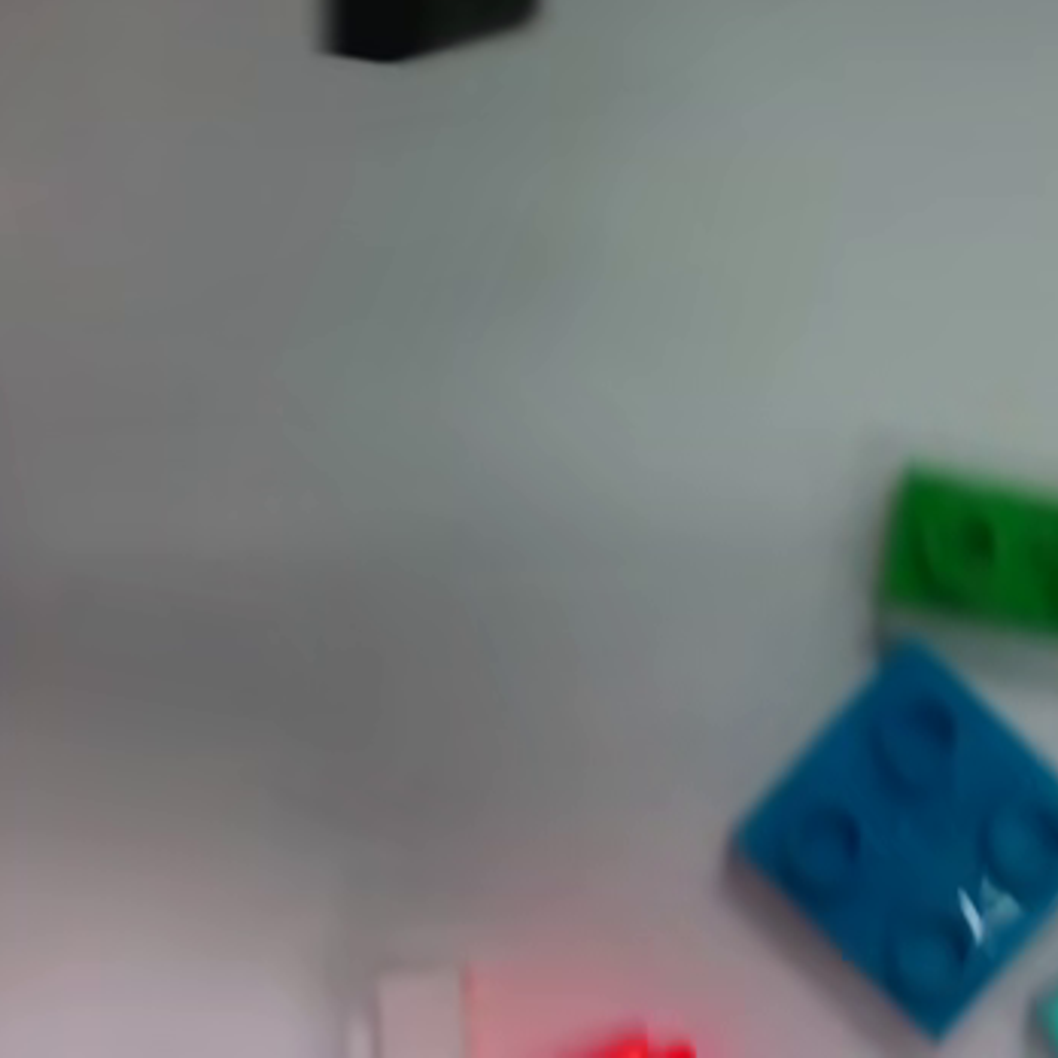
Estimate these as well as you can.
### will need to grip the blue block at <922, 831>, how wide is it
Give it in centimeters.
3 cm

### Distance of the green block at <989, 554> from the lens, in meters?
0.21 m

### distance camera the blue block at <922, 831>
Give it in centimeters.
21 cm

